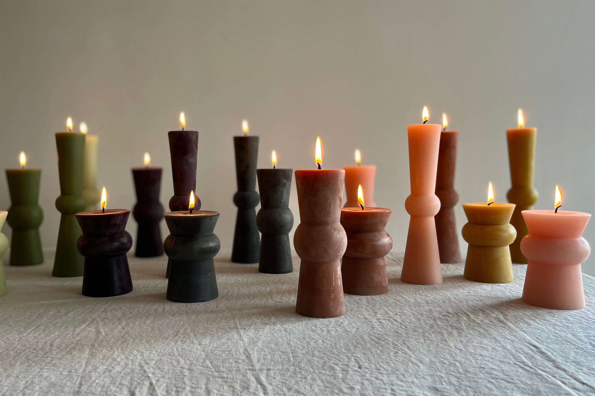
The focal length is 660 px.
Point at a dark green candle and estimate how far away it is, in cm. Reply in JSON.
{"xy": [69, 204], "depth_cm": 88.3}
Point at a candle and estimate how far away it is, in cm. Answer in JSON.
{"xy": [319, 241], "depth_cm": 66.9}
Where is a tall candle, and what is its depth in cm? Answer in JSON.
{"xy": [422, 206], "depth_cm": 80.7}
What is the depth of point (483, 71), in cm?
111.9
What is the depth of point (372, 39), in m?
1.112
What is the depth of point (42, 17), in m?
1.091
